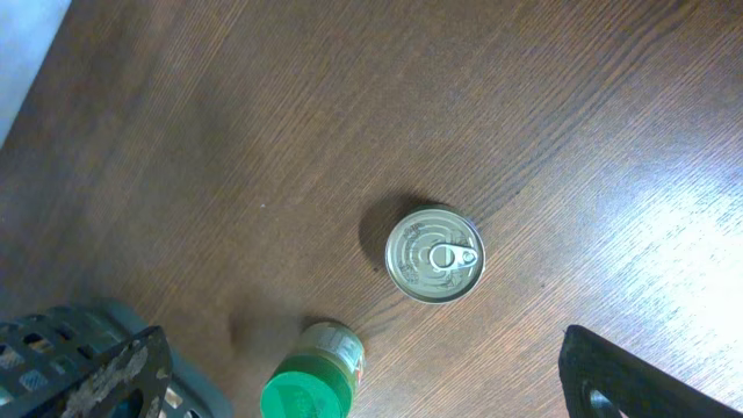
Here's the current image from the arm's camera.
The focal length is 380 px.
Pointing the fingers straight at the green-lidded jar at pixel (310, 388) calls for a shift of 4.3 centimeters left and 16.3 centimeters down.
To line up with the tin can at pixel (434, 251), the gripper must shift right.
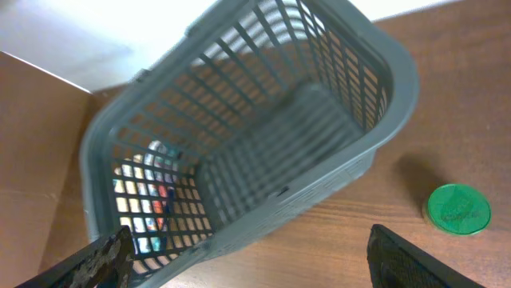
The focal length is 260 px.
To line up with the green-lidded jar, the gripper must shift right.
